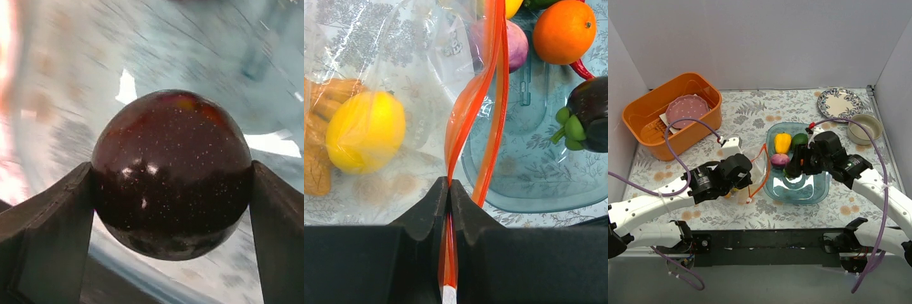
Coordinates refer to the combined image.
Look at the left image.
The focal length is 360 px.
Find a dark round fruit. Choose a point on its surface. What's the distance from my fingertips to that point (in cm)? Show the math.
Where the fingertips would meet: at (173, 171), depth ≈ 14.9 cm
Dark round fruit: at (172, 143), depth ≈ 12.0 cm
Forward = object depth - fingertip depth = 12.0 - 14.9 = -2.9 cm
Right of the fingertips ≈ 0.0 cm
Down from the fingertips ≈ -1.3 cm
Straight-line distance = √(forward² + right² + down²) = √((-2.9)² + 0.0² + (-1.3)²) = 3.2 cm
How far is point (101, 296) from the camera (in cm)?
34.9
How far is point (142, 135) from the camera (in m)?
0.122
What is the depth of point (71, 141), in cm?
31.7
